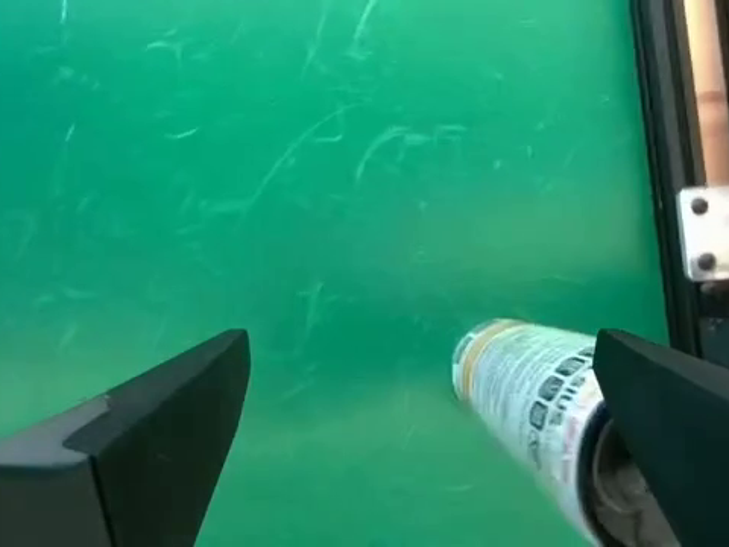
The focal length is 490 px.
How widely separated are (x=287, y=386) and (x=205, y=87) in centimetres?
18.0

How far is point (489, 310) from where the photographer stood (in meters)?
0.288

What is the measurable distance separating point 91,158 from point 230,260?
9.8 cm

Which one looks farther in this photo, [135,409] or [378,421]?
[378,421]

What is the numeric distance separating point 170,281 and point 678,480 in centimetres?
26.6

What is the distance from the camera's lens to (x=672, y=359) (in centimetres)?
8.4

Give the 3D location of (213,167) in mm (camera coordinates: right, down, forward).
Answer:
(-87, -61, 290)

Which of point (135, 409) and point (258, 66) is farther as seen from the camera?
point (258, 66)

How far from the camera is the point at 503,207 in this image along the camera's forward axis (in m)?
0.291

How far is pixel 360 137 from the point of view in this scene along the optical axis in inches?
11.51

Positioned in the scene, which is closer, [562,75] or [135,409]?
[135,409]

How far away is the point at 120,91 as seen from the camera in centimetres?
29.2

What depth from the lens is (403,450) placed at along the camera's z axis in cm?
28.4

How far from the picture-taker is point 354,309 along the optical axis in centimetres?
28.7

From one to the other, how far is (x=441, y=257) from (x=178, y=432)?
226 millimetres

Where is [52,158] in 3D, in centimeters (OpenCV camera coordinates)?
(-17.8, -6.5, 28.9)

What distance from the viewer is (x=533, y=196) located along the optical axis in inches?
11.50
